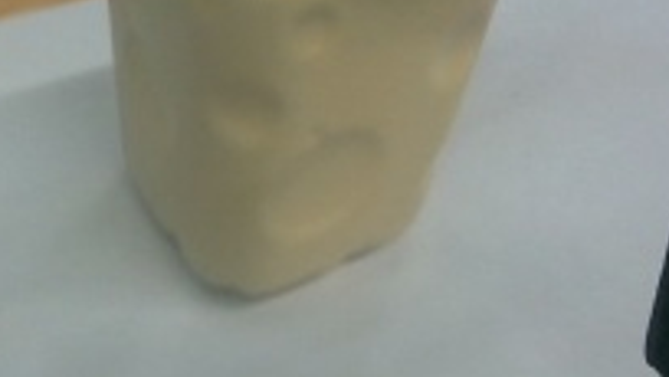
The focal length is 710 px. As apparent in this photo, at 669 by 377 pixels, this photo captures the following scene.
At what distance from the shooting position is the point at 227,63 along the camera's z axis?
0.496 ft

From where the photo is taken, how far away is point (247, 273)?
0.662 ft

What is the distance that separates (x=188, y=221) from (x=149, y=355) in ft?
0.134

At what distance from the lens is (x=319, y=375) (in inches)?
8.07

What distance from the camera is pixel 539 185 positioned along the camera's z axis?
274mm

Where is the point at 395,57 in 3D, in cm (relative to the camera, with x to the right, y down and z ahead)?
(1.3, -3.0, 16.6)

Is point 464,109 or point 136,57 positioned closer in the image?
point 136,57

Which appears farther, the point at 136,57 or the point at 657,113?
the point at 657,113

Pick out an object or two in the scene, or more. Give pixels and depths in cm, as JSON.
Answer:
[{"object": "cup", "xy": [300, 70], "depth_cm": 15.2}]

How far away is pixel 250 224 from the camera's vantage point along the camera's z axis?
185 millimetres

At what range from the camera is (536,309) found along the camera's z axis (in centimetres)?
23.4

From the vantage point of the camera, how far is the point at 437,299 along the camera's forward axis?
0.230m

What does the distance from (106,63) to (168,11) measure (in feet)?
0.473

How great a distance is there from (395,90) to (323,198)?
0.035 meters

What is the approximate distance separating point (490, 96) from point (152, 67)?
171mm

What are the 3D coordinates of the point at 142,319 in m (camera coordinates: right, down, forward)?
(-0.058, 0.039, 0.208)

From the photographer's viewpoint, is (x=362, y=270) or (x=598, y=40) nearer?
(x=362, y=270)

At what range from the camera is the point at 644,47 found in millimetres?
349
